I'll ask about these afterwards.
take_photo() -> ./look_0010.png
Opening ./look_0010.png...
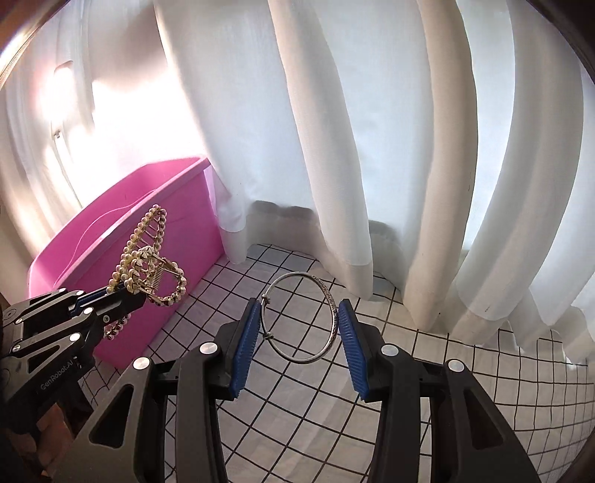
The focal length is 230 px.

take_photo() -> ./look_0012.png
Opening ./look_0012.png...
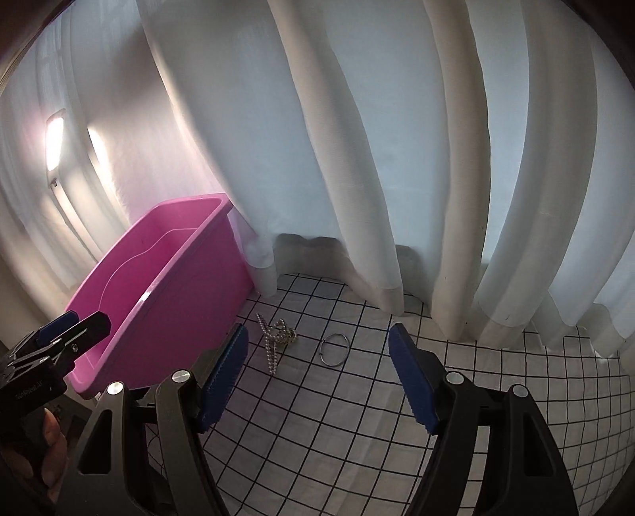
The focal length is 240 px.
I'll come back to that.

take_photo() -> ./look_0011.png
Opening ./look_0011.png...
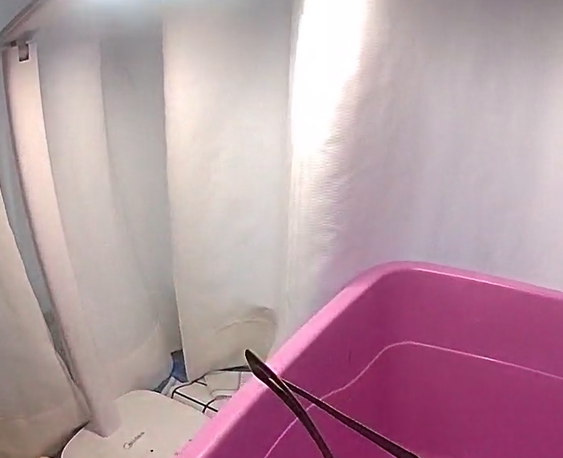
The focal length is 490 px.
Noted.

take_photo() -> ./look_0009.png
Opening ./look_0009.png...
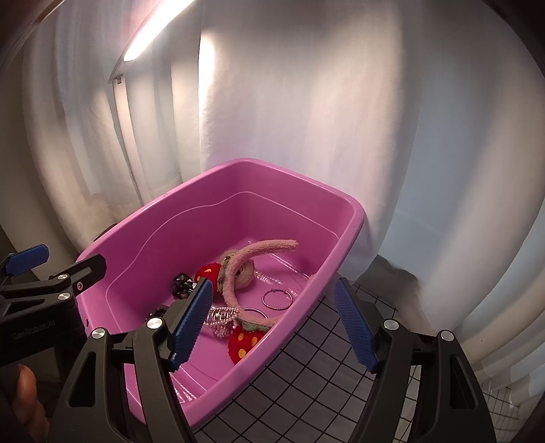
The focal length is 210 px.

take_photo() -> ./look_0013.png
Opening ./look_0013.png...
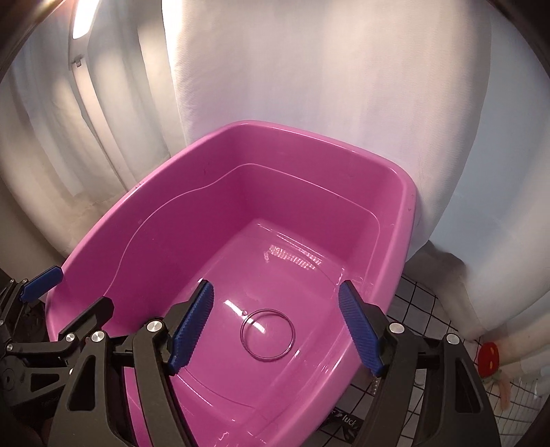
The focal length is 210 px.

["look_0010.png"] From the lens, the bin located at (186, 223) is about 0.29 metres away.
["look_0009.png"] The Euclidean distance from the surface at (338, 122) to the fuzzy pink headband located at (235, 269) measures 0.28 metres.
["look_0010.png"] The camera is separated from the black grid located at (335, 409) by 0.20 metres.
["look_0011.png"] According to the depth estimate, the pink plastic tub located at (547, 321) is 0.31 metres from the camera.
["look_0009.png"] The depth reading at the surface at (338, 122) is 0.25 metres.
